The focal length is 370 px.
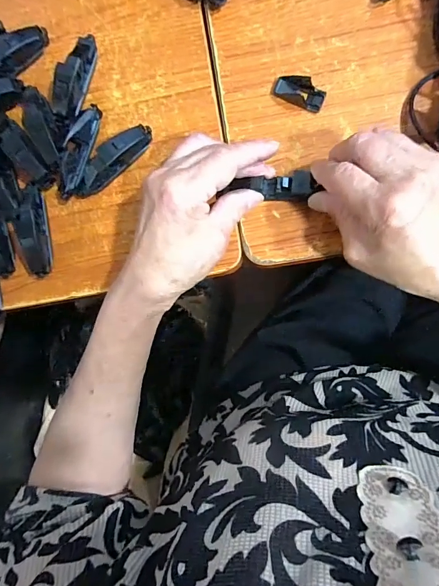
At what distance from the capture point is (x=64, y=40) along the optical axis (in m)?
0.343

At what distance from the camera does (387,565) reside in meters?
0.173

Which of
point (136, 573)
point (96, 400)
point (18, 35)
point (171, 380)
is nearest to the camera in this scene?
point (136, 573)

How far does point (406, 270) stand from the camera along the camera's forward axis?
0.241m

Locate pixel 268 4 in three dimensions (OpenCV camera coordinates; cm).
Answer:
(4.2, -24.6, 31.8)

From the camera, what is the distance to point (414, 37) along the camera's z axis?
11.84 inches

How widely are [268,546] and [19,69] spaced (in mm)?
412

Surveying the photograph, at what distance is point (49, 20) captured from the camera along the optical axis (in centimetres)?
34.7

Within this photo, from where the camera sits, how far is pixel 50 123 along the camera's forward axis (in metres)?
0.328

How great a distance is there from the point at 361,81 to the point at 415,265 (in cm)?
17.2

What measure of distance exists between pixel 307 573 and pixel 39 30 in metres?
0.447

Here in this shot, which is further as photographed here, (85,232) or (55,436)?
(85,232)

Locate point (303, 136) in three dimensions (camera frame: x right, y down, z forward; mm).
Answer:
(70, -130, 310)

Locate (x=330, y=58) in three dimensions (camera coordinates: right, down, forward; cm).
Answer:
(9.3, -19.6, 31.0)

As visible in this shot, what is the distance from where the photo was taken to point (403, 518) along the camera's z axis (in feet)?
0.635

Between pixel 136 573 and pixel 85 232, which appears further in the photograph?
pixel 85 232

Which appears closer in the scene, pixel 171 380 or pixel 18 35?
pixel 18 35

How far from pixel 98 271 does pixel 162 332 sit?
18.86 inches

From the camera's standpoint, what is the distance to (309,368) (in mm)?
377

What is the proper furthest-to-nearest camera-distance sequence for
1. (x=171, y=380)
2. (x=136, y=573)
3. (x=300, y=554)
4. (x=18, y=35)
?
1. (x=171, y=380)
2. (x=18, y=35)
3. (x=136, y=573)
4. (x=300, y=554)

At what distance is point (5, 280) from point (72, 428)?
0.480 ft

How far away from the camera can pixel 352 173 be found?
0.234m

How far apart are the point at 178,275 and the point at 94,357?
93mm
